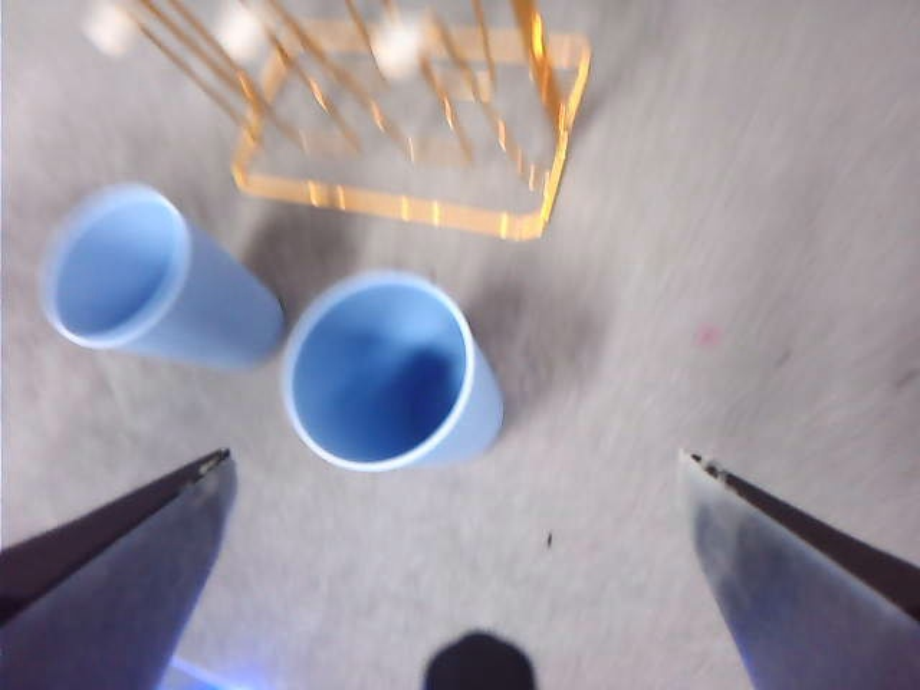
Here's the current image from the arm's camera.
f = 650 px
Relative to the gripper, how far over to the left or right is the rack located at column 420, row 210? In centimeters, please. left by 3.1 cm
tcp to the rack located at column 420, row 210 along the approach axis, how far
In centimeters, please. 28.8 cm
